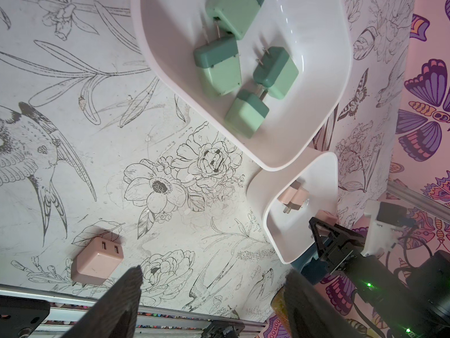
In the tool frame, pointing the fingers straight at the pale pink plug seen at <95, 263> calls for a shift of 14 cm left and 11 cm down.
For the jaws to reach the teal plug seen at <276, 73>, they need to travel 7 cm right, 8 cm up and 19 cm forward.
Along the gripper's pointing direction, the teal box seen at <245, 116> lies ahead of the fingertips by 18 cm.
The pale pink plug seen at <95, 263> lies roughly 20 cm from the fingertips.
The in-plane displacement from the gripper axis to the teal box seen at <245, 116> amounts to 4 cm right and 4 cm up.
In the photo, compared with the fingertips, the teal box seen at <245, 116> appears higher.
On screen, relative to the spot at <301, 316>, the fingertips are higher.
